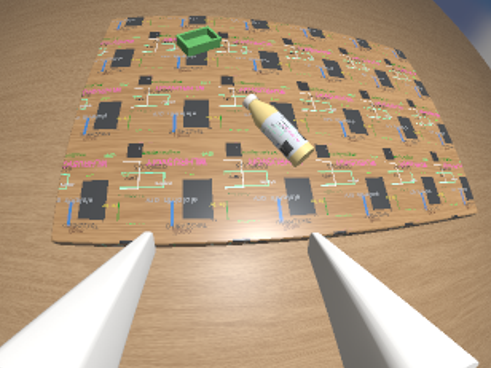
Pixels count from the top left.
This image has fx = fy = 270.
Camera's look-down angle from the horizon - 63 degrees
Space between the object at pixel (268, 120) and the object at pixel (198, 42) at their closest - 8 in
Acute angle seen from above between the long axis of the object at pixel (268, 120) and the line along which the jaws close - 51 degrees
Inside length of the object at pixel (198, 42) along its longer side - 3 in
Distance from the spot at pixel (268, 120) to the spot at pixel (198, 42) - 12 in
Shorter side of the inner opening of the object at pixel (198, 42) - 2 in
